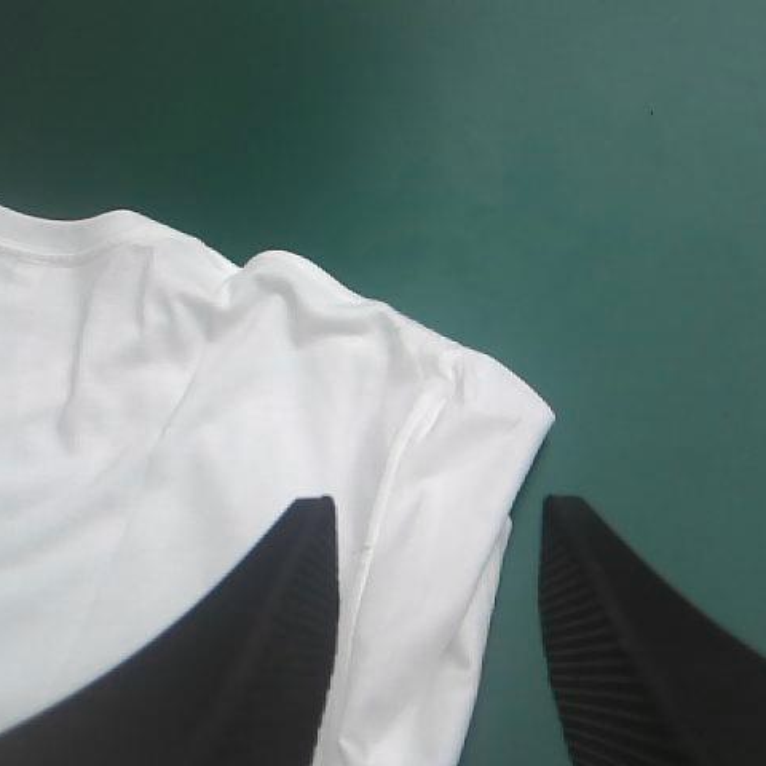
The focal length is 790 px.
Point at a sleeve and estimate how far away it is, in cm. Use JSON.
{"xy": [466, 446], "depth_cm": 35.6}
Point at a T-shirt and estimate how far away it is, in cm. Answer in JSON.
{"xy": [133, 398], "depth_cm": 37.0}
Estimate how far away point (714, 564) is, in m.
0.35
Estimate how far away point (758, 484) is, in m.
0.37
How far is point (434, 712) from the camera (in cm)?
30.0
